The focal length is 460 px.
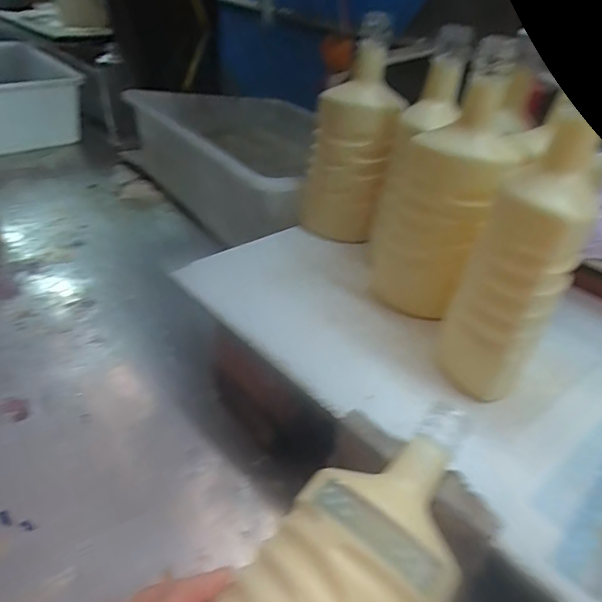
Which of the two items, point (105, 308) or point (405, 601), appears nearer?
point (405, 601)

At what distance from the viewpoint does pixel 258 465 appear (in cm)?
46.5

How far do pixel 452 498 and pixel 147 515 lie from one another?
0.275m

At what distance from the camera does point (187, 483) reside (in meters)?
0.442

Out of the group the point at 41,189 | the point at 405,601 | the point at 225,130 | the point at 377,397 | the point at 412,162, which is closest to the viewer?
the point at 405,601

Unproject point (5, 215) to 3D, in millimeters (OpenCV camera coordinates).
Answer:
(-480, -139, 747)

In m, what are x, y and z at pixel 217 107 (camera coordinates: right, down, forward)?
(-0.164, -0.378, 0.901)

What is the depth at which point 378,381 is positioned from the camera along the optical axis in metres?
0.403

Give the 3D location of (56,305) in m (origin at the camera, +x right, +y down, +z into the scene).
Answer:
(-0.326, 0.007, 0.612)

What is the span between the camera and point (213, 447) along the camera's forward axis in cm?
47.7

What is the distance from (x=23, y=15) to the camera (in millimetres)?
805

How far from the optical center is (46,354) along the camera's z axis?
0.544 meters

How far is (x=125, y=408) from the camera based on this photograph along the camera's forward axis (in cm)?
50.4

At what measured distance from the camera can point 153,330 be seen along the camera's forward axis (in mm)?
598

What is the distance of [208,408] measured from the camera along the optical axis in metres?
0.513

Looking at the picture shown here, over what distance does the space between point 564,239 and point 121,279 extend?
579 mm

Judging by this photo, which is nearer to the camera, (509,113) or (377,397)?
(377,397)

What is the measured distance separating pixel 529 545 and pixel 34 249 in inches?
28.63

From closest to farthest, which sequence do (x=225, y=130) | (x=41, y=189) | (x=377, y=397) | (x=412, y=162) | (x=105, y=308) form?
1. (x=377, y=397)
2. (x=412, y=162)
3. (x=105, y=308)
4. (x=41, y=189)
5. (x=225, y=130)

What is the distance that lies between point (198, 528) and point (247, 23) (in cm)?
95.2

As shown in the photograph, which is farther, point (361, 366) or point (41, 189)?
point (41, 189)

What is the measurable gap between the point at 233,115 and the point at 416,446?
0.804m

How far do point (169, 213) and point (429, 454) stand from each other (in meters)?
0.678
